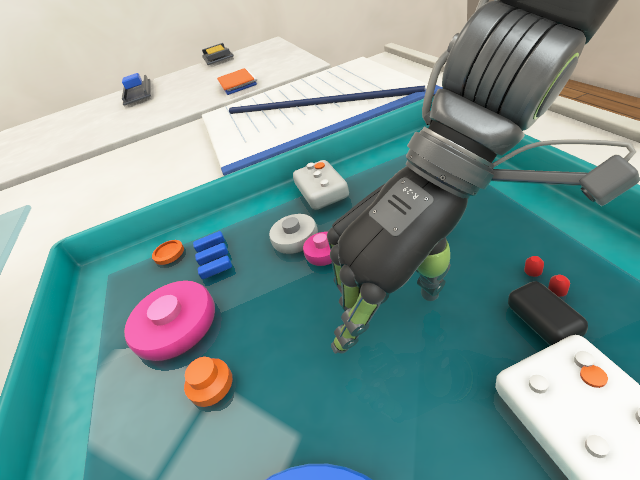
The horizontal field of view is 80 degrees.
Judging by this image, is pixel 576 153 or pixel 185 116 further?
pixel 185 116

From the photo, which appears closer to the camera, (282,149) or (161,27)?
(282,149)

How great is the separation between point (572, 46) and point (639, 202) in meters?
0.25

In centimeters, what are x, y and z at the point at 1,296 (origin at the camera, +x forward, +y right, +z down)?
(59.0, -49.0, 8.7)

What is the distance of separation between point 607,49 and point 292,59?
1.85m

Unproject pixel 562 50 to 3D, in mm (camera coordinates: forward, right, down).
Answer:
(220, 139, -109)

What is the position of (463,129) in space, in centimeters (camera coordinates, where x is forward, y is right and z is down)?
(25.6, 9.6, -7.4)

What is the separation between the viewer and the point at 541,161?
1.574 feet

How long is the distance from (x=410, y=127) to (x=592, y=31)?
0.44m

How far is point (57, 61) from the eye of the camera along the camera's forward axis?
5.891 feet

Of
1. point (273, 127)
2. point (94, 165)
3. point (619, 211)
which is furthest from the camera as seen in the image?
point (94, 165)

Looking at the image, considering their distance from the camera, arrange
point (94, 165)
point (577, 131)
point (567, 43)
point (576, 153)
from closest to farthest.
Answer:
point (567, 43)
point (576, 153)
point (577, 131)
point (94, 165)

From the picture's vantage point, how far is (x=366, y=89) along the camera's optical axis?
848 mm

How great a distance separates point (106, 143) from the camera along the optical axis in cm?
99.1

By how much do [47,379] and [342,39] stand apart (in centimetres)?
223.6

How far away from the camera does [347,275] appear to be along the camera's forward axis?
0.940 ft

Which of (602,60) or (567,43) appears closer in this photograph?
(567,43)

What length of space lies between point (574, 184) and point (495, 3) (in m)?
0.13

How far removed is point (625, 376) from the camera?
268 millimetres

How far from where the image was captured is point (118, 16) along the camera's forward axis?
70.19 inches

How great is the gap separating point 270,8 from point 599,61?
1790 mm

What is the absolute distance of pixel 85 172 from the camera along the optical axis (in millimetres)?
899

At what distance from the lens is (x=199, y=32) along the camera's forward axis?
192.9 centimetres
